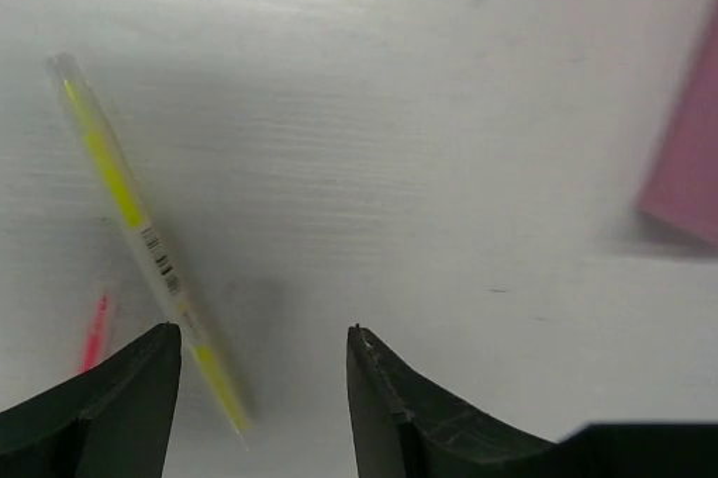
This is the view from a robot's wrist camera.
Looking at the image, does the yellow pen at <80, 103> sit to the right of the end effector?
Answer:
no
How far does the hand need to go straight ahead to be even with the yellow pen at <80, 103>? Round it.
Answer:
Roughly 6 centimetres.
